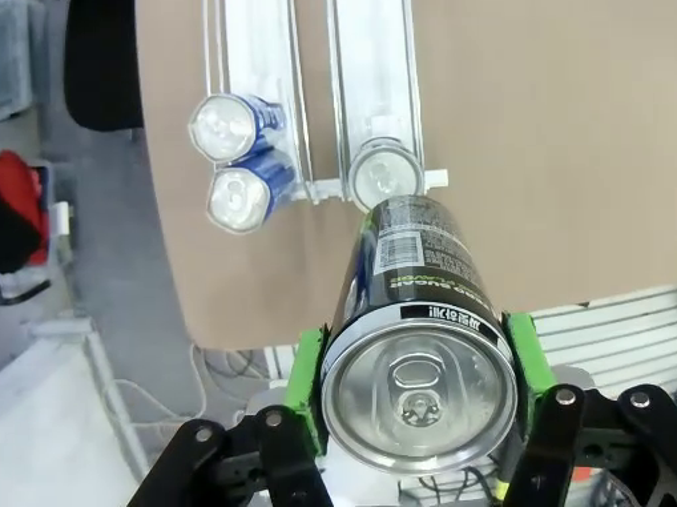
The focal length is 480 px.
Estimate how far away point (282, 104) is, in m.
0.460
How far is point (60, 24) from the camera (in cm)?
122.4
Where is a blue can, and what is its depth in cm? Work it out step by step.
Position in the image: (248, 188)
Endpoints: (237, 162), (264, 222)
Size in pixels = √((264 − 237)² + (222 − 162)²) = 66 px
Actual size ≈ 4.9 cm
Distance from the camera = focal length × actual size ÷ size in pixels = 480 × 4.9 ÷ 66 = 35.6 cm
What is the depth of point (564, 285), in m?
0.531
